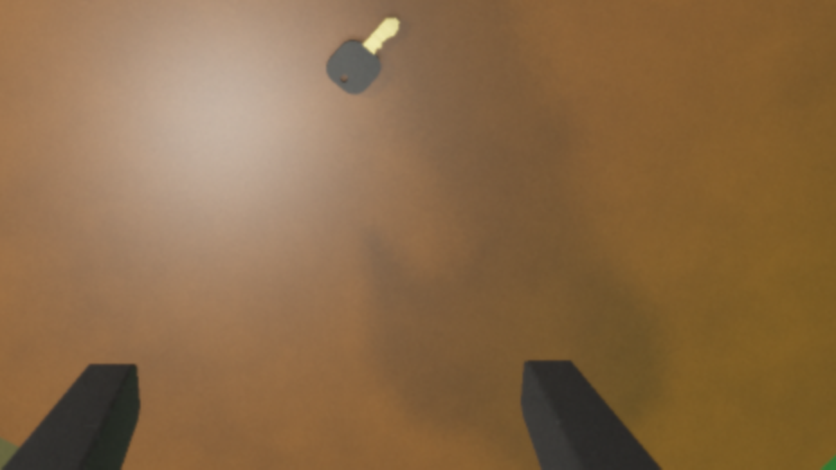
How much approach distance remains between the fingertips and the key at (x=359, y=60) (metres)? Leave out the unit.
0.274
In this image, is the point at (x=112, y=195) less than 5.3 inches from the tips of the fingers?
nope
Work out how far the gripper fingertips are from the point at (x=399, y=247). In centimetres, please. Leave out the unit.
30.5
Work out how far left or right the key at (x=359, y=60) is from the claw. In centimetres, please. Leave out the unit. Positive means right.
1.4
